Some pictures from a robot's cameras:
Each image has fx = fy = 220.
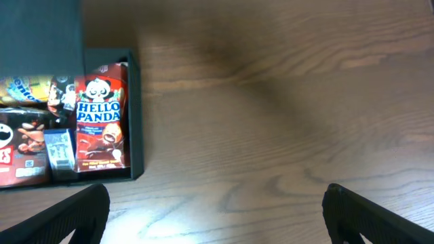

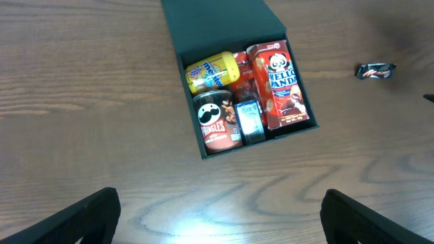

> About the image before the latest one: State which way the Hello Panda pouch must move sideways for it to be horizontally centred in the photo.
Right.
